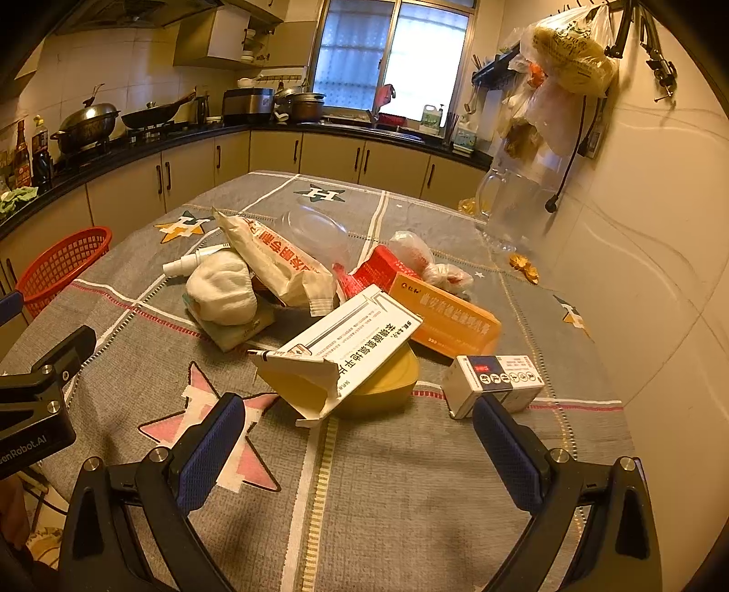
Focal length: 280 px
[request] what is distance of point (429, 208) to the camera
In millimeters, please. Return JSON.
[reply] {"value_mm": 569}
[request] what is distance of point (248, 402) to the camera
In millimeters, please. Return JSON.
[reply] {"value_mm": 171}
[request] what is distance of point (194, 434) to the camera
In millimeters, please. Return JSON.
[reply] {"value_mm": 72}
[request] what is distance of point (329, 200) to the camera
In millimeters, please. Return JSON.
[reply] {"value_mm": 495}
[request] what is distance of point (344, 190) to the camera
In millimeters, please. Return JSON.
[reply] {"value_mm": 560}
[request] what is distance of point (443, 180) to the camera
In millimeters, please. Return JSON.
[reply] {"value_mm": 1387}
